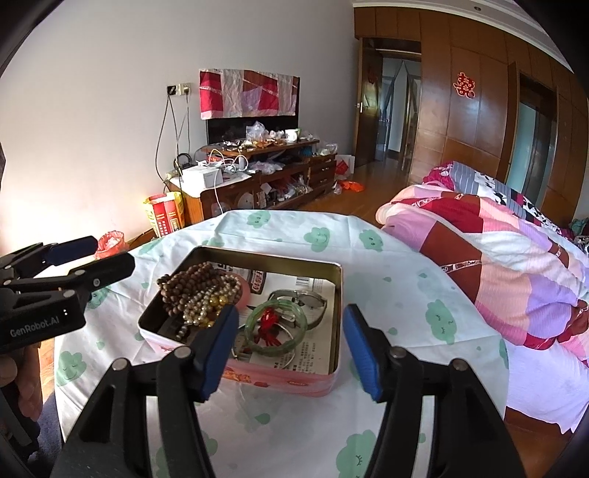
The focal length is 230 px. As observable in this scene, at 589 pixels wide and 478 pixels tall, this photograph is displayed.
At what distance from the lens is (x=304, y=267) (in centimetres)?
27.9

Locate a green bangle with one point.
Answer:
(276, 327)

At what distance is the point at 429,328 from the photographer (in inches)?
8.82

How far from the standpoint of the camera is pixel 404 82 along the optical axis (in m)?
2.964

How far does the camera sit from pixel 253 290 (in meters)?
0.287

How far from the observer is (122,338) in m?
0.201

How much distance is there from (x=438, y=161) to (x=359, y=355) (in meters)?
3.075

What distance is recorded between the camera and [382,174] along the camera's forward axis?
9.797 ft

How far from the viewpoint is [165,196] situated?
4.116ft

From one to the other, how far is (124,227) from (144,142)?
57.7cm

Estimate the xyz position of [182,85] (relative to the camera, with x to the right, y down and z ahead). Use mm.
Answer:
(-687, -1076, 1057)

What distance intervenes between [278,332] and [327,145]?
1895mm

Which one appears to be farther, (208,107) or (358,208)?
(358,208)

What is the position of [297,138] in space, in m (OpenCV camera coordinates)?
(0.072, -0.825, 1.518)

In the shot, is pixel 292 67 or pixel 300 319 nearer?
pixel 300 319

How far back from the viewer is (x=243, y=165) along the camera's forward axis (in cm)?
126.0

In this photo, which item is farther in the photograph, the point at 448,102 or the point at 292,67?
the point at 448,102

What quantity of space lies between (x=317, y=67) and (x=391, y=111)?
2.658 meters
